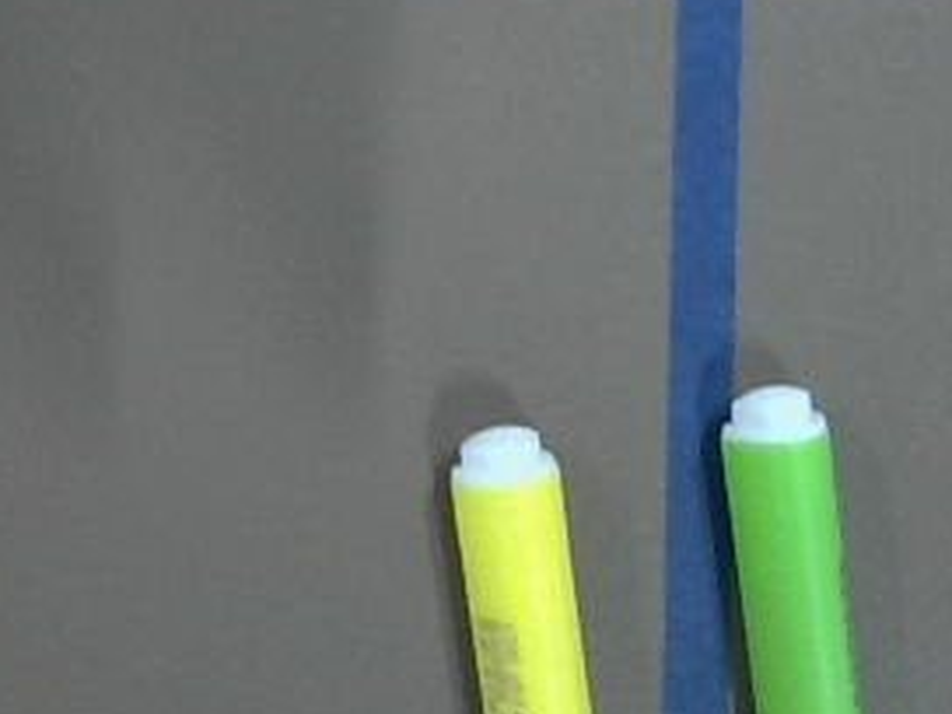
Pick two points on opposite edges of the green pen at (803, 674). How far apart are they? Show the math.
True span ≈ 1.6 cm
Edge pixels: (750, 681), (851, 669)
Apparent span = √((851 − 750)² + (681 − 669)²) = 102 px
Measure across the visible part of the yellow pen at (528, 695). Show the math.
True span ≈ 1.7 cm
Edge pixels: (483, 702), (587, 688)
Apparent span = √((587 − 483)² + (702 − 688)²) = 105 px
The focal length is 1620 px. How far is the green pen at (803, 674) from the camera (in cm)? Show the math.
Distance from the camera = focal length × true span ÷ apparent span = 1620 × 1.6 ÷ 102 = 25.4 cm
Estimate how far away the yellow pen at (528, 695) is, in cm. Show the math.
Distance from the camera = focal length × true span ÷ apparent span = 1620 × 1.7 ÷ 105 = 26.2 cm
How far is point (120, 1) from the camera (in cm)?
26.0
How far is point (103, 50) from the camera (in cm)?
25.9
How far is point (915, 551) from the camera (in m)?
0.27
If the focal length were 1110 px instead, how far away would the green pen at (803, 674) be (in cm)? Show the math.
Distance from the camera = focal length × true span ÷ apparent span = 1110 × 1.6 ÷ 102 = 17.4 cm
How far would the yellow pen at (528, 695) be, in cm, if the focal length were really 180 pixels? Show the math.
Distance from the camera = focal length × true span ÷ apparent span = 180 × 1.7 ÷ 105 = 2.9 cm
